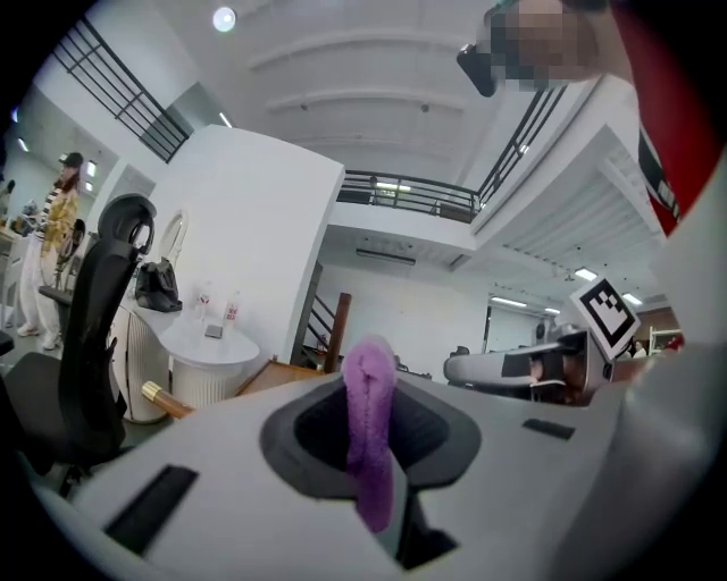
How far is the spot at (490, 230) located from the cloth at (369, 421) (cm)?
260.5 centimeters
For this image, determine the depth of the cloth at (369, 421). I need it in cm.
8.6 centimeters
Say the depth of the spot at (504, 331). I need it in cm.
475.6 centimeters
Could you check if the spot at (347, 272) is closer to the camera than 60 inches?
No
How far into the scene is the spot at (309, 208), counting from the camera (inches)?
40.6 inches
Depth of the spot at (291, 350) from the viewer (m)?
0.950 meters
